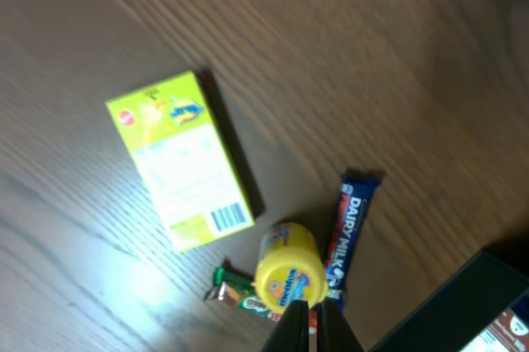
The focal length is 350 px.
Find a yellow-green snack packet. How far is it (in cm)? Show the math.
Location: (161, 113)
Edges: (149, 86), (213, 239)
Size in the image = √((213 - 149)² + (239 - 86)²) = 166 px
Real size ≈ 14.6 cm
Distance = focal length · real size / size in the image = 350 · 14.6 / 166 = 30.8 cm
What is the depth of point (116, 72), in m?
0.32
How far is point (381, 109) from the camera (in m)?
0.34
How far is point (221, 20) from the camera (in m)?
0.32
